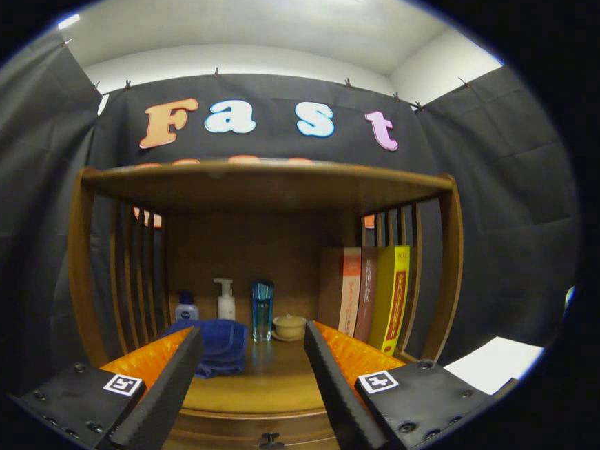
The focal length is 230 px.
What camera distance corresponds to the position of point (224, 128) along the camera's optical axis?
89.2 centimetres

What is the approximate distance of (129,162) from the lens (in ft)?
2.52

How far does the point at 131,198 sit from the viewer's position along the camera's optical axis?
324 mm

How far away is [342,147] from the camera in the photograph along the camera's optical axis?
3.297 feet

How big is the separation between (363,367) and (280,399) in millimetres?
306

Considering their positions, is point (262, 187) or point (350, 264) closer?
point (262, 187)

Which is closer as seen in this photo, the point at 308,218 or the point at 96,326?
the point at 96,326

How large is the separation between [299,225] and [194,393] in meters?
0.53

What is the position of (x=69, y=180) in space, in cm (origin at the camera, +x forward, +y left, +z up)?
(59.6, 100.9, 26.7)

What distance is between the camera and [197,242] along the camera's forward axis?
0.56m

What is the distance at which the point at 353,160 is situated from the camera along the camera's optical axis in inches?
39.48

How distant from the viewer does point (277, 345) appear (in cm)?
48.0

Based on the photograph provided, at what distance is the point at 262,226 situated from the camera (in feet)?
1.99

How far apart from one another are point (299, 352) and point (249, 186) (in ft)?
1.40

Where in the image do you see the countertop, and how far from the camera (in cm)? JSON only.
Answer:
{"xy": [251, 388], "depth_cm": 28.3}

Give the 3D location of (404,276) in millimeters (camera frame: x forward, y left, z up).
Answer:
(412, -215, -112)

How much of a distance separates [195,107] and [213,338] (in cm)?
111.3

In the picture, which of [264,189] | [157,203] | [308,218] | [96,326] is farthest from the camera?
[308,218]
